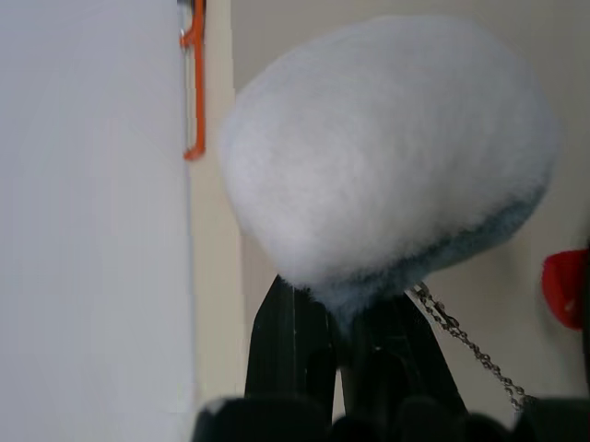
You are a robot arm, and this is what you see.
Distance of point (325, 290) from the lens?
6.5 cm
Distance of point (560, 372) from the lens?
13.8 cm
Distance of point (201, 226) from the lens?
59.7 cm
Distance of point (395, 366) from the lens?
6.2 cm
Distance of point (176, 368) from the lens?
61.0 cm
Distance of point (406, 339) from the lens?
6.4 cm
